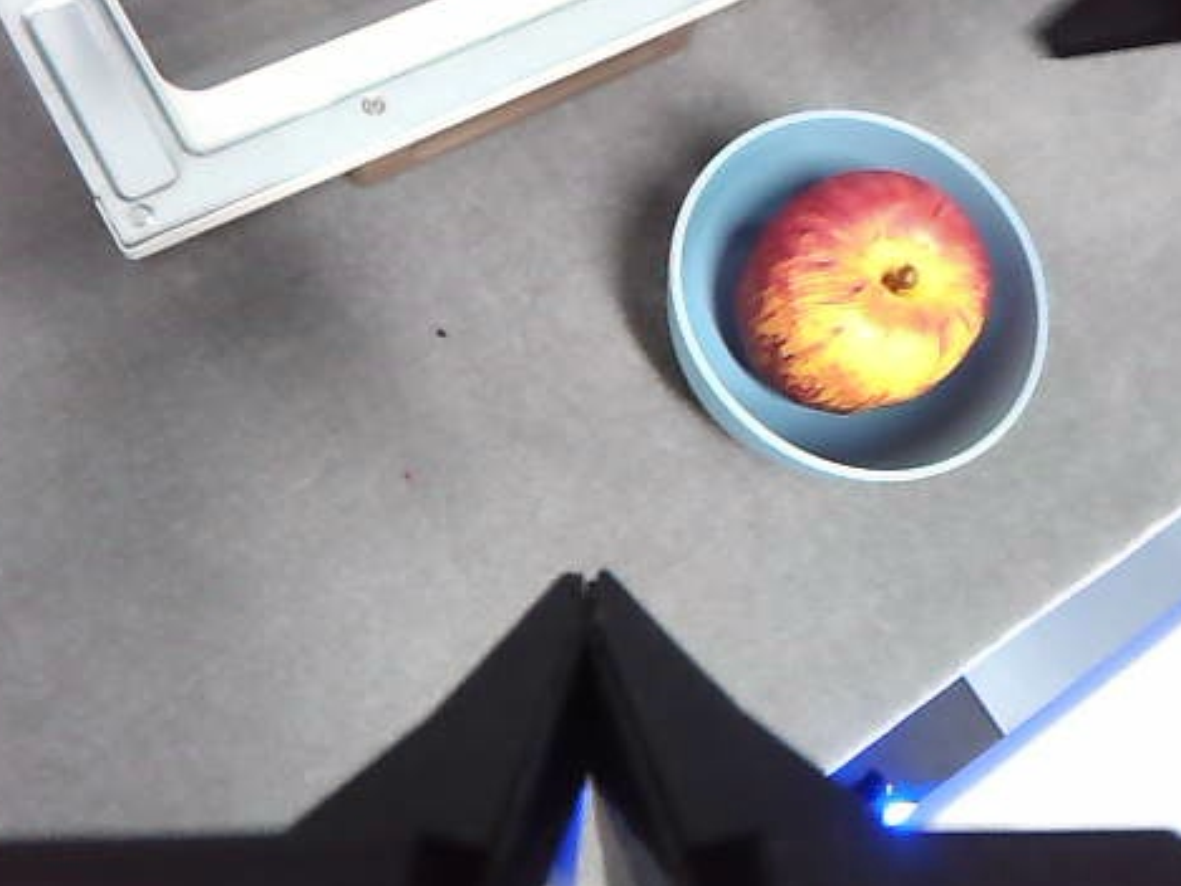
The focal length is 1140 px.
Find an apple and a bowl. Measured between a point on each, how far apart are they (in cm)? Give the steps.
Apple: at (864, 283), depth ≈ 33.5 cm
Bowl: at (922, 439), depth ≈ 35.9 cm
Difference across the image ≈ 5.3 cm
Depth difference = 35.9 − 33.5 = 2.4 cm
Total distance = √(difference across the image² + depth difference²) = √(5.3² + 2.4²) = 5.8 cm
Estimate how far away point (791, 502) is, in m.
0.38
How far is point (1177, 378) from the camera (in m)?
0.42
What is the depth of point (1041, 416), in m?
0.41
